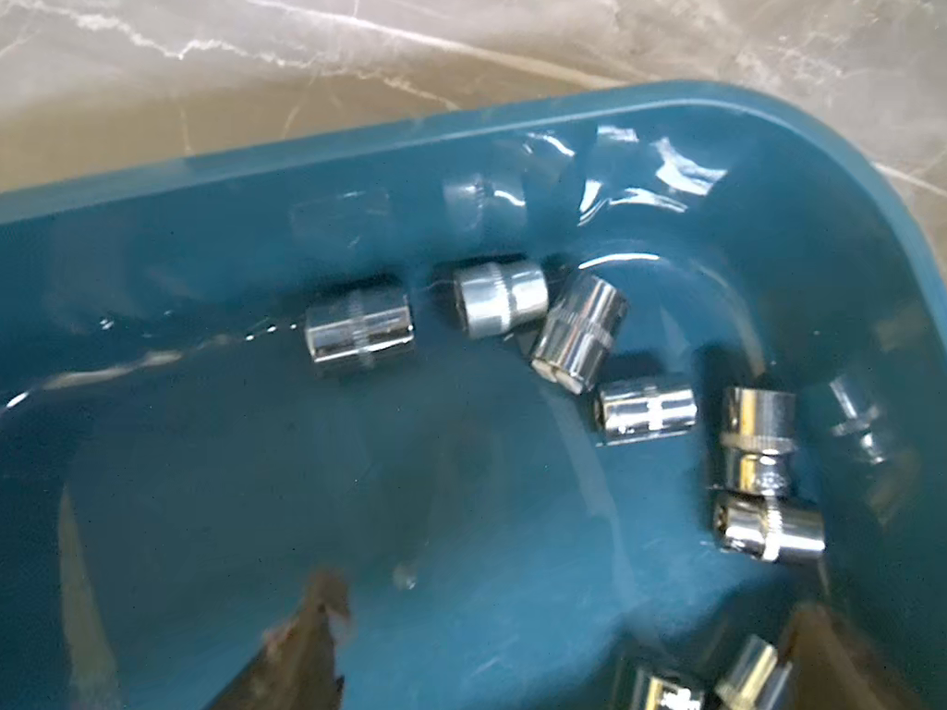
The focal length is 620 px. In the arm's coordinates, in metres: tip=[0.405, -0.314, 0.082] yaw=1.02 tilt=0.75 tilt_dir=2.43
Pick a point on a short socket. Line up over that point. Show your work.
Short socket: at (572, 348)
Going straight down, the gripper lands at: (515, 577)
Offset right in the picture ≈ 0.013 m
Offset up in the picture ≈ 0.053 m
Picture right, in the arm's axes = (cos(yaw), sin(yaw)) = (cos(1.02), sin(1.02)) = (0.523, 0.852)
Picture up, in the arm's axes = (-sin(yaw), cos(yaw)) = (-0.852, 0.523)
Move = offset right × picture right + offset up × picture up = 0.013 × (0.523, 0.852) + 0.053 × (-0.852, 0.523) = (-0.038, 0.039) m
Goal = tip + move = (0.405, -0.314) + (-0.038, 0.039) = (0.367, -0.275) m
Distance to move = √((-0.038)² + 0.039²) = 0.054 m
Lined up before the move (within 0.02 m)? 0.054 ≥ 0.02, so no
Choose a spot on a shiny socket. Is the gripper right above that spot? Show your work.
Shiny socket: at (664, 707)
Going straight down, the gripper lands at: (515, 577)
Offset right in the picture ≈ 0.035 m
Offset up in the picture ≈ -0.026 m
Picture right, in the arm's axes = (cos(yaw), sin(yaw)) = (cos(1.02), sin(1.02)) = (0.523, 0.852)
Picture up, in the arm's axes = (-sin(yaw), cos(yaw)) = (-0.852, 0.523)
Move = offset right × picture right + offset up × picture up = 0.035 × (0.523, 0.852) + (-0.026) × (-0.852, 0.523) = (0.040, 0.016) m
Goal = tip + move = (0.405, -0.314) + (0.040, 0.016) = (0.445, -0.298) m
Distance to move = √(0.040² + 0.016²) = 0.043 m
Lined up (within 0.02 m)? 0.043 ≥ 0.02, so no
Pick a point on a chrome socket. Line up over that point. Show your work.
Chrome socket: at (639, 407)
Going straight down, the gripper lands at: (515, 577)
Offset right in the picture ≈ 0.031 m
Offset up in the picture ≈ 0.039 m
Picture right, in the arm's axes = (cos(yaw), sin(yaw)) = (cos(1.02), sin(1.02)) = (0.523, 0.852)
Picture up, in the arm's axes = (-sin(yaw), cos(yaw)) = (-0.852, 0.523)
Move = offset right × picture right + offset up × picture up = 0.031 × (0.523, 0.852) + 0.039 × (-0.852, 0.523) = (-0.017, 0.047) m
Goal = tip + move = (0.405, -0.314) + (-0.017, 0.047) = (0.388, -0.267) m
Distance to move = √((-0.017)² + 0.047²) = 0.050 m
Lined up before the move (within 0.02 m)? 0.050 ≥ 0.02, so no
